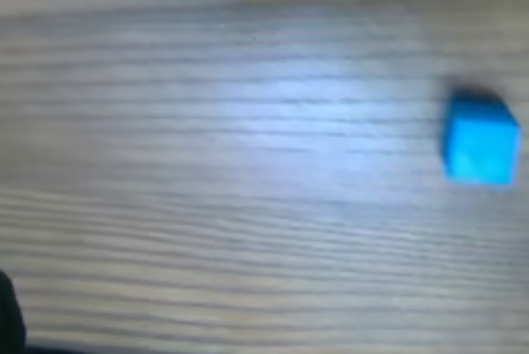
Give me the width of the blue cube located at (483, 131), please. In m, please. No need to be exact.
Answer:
0.03 metres
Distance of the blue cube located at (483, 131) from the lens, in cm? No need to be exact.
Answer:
26 centimetres
